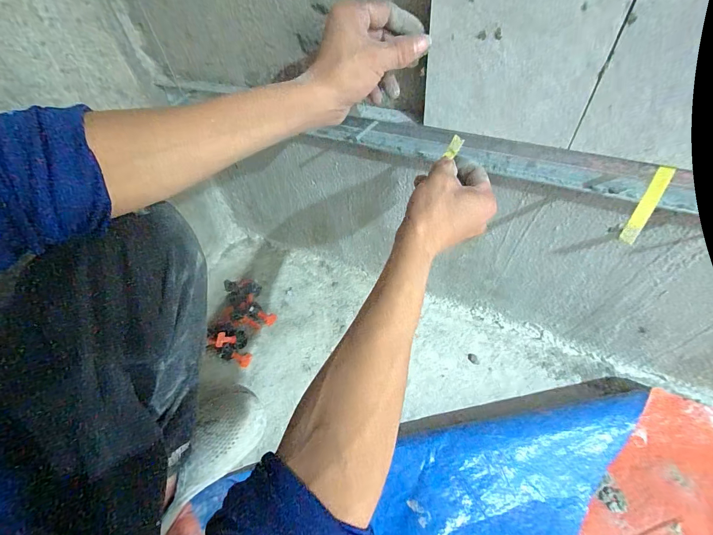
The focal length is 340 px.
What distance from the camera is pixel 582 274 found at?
46.9 cm

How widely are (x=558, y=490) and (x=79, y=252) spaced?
2.025ft

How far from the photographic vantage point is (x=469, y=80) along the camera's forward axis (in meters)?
0.333

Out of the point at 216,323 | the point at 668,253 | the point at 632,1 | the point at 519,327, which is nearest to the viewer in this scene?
the point at 632,1

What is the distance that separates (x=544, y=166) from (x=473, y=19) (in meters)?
0.172

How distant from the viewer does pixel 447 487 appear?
468 millimetres

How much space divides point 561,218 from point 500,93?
18.2cm

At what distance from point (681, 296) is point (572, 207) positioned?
0.604 feet

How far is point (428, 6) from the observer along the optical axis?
0.307 meters

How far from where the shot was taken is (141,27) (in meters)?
0.518

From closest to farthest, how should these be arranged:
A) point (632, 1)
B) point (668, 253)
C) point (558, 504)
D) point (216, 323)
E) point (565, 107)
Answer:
point (632, 1)
point (565, 107)
point (668, 253)
point (558, 504)
point (216, 323)

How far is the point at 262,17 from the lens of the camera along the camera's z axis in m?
0.416

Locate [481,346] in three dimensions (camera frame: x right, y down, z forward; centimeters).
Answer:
(22.7, 14.4, 61.8)

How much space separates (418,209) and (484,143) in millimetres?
140

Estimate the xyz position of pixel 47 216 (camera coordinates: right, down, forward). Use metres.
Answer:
(-0.231, -0.038, 0.254)

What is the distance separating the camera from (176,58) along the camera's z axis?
0.520 m

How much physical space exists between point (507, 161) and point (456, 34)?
14.8cm

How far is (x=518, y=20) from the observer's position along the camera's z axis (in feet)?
0.910

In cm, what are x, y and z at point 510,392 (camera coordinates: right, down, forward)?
(25.8, 20.9, 56.7)

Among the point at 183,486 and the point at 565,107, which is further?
the point at 183,486

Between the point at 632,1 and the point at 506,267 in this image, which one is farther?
the point at 506,267

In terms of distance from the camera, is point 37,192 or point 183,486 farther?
point 183,486

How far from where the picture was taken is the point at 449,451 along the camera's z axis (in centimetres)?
48.9
